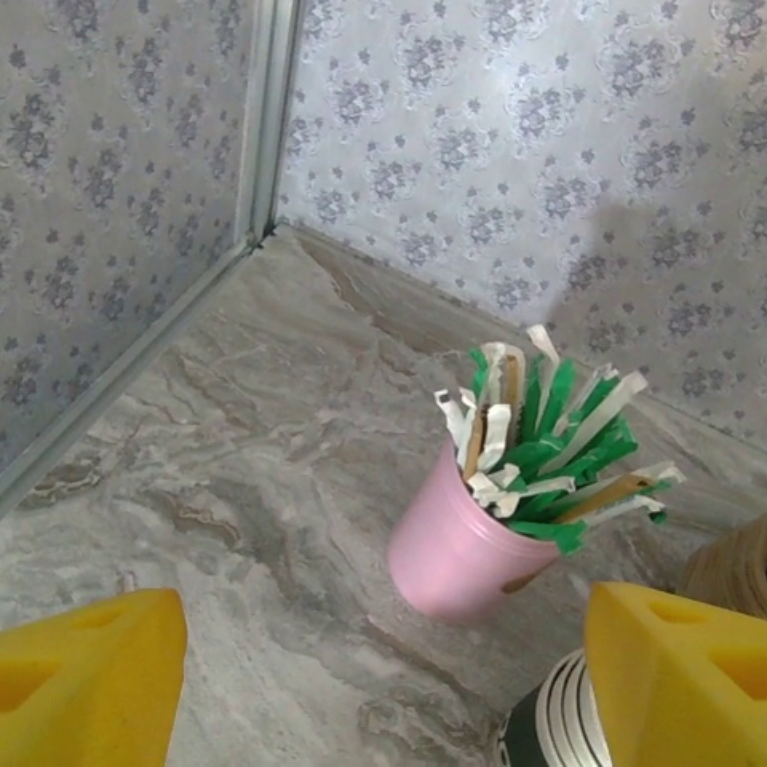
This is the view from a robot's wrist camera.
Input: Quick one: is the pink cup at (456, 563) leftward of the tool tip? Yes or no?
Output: no
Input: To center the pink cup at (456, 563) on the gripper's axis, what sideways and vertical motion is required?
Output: right 2.0 inches, down 8.6 inches
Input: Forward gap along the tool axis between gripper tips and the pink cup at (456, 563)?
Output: 10.3 inches
